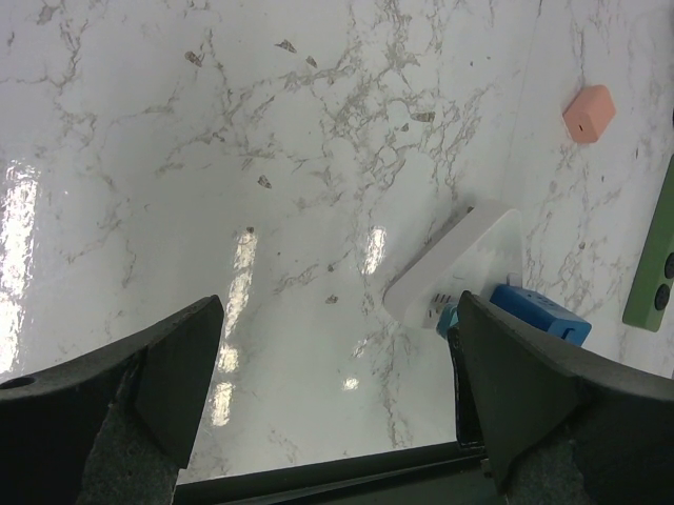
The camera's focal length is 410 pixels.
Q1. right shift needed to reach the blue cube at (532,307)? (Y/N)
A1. Y

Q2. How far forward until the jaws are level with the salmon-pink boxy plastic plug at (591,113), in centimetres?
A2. 29.0 cm

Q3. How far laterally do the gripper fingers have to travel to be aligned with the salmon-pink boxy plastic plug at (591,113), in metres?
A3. right by 0.252 m

